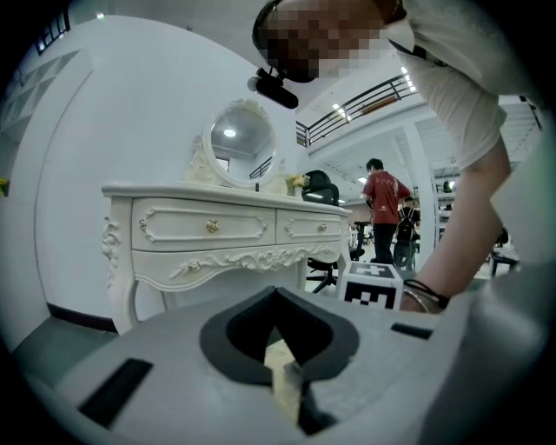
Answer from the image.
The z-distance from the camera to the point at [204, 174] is 0.637 m.
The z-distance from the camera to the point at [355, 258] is 1.011 m.
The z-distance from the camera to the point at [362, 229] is 1.027 m.
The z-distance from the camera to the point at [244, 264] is 0.355 m.
